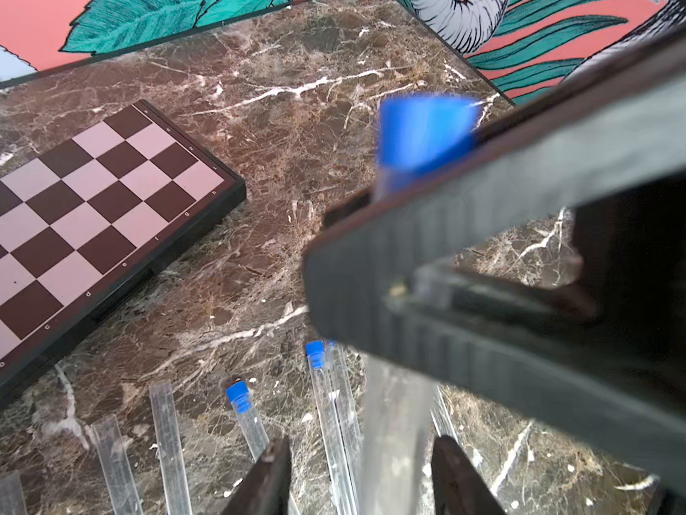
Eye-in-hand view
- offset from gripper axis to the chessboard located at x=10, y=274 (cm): 26.6 left and 3.8 down
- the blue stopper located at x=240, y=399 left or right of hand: left
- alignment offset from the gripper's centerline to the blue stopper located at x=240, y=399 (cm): 9.3 left and 12.6 down
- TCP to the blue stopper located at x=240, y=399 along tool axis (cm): 13.0
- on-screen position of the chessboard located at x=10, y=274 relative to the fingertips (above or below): above
